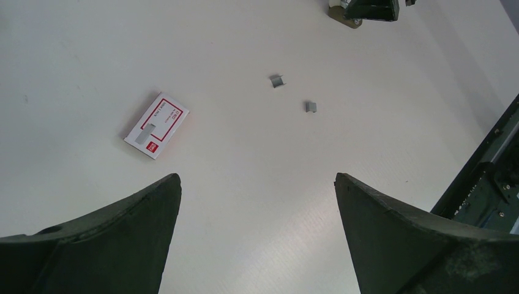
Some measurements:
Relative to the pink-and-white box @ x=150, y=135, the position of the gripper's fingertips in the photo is lower.
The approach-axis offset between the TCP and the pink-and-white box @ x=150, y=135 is 0.115 metres.
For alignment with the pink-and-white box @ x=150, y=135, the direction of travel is left.
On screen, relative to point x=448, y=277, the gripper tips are higher.
